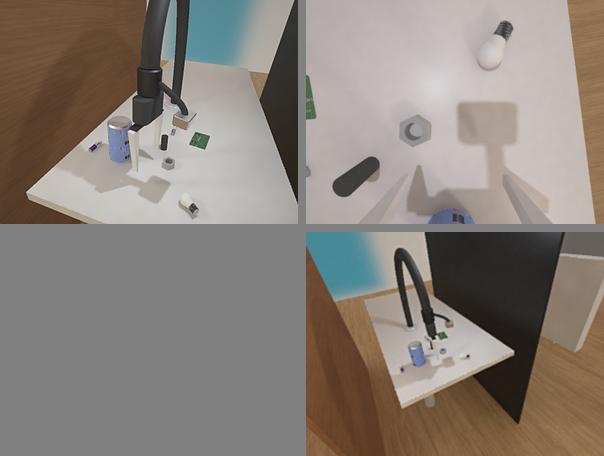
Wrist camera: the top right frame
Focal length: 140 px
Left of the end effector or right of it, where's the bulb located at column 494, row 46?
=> Right.
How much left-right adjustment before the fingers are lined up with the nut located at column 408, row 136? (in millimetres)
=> 57 millimetres to the left.
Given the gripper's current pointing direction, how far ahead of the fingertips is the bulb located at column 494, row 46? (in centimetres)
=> About 1.2 centimetres.
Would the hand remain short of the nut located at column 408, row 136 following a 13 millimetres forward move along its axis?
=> Yes.
